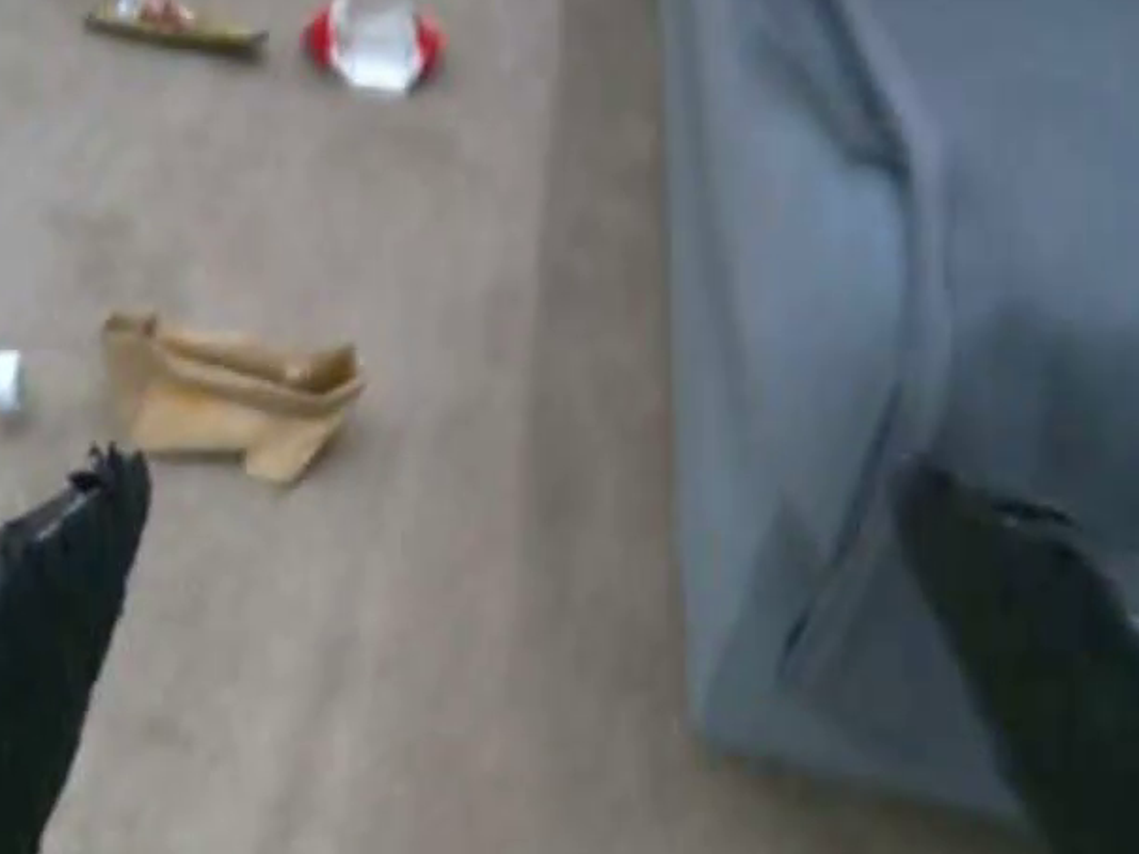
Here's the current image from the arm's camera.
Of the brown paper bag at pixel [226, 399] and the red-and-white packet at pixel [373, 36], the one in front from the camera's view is the brown paper bag.
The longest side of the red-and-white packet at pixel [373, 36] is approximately 15.4 centimetres.
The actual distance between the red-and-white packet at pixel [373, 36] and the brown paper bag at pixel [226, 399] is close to 46.9 centimetres.
